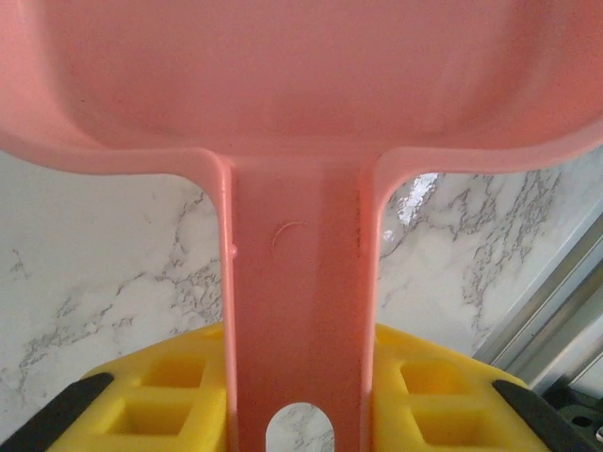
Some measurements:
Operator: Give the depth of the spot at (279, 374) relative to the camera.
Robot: 68 mm
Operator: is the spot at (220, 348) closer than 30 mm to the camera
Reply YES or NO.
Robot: NO
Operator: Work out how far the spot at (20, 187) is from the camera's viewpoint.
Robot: 150 mm
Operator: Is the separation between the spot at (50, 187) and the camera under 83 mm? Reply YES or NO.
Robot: NO
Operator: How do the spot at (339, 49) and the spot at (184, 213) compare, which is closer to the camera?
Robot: The spot at (339, 49)
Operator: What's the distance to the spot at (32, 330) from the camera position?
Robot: 180 mm
